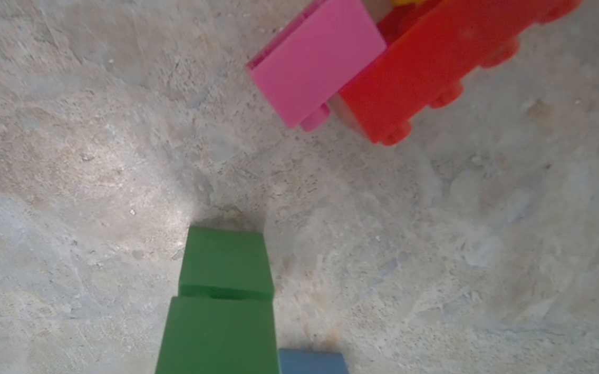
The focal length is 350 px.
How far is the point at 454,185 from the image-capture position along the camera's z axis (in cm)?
14.7

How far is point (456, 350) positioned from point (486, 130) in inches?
3.71

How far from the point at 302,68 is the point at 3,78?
9.9cm

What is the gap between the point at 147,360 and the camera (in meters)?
0.151

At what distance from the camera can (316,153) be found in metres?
0.131

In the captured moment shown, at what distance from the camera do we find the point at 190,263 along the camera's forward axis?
0.117 metres

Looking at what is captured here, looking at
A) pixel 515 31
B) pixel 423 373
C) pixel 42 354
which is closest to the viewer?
pixel 515 31

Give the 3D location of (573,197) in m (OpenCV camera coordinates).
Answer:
(0.096, 0.004, 0.158)

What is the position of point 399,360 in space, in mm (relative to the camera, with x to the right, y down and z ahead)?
(43, 74, 176)

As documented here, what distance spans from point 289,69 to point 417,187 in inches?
2.99

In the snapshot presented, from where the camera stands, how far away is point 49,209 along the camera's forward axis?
4.63 inches

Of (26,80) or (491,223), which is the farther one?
(491,223)

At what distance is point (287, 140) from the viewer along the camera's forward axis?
0.127m

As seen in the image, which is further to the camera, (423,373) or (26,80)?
(423,373)

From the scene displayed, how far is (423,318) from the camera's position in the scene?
16.9cm

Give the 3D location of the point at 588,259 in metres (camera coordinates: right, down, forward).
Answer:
(0.108, 0.027, 0.171)

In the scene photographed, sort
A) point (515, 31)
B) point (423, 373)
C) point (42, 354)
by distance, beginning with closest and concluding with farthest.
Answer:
point (515, 31) < point (42, 354) < point (423, 373)

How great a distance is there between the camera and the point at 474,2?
0.092m

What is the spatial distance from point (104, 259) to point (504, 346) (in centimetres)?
17.8

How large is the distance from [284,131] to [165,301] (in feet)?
0.271

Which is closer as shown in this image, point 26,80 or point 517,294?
point 26,80

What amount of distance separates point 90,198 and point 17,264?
0.147ft

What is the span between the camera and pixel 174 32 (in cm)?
10.7
